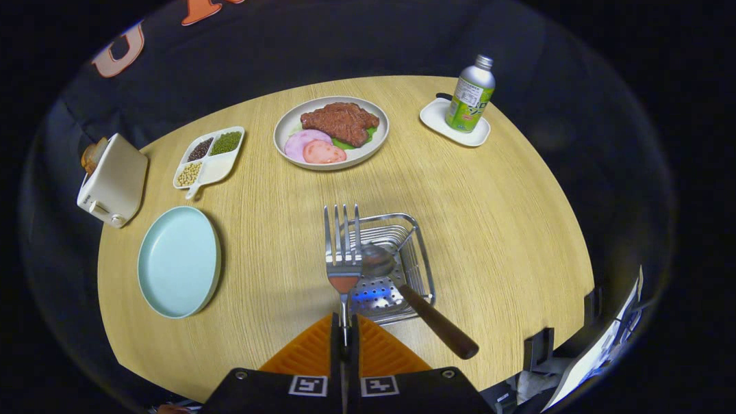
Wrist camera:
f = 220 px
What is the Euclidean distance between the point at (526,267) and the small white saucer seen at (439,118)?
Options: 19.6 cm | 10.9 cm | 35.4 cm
35.4 cm
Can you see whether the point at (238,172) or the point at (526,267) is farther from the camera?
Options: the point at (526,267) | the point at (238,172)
the point at (238,172)
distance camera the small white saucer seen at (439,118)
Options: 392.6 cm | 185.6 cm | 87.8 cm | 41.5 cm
41.5 cm
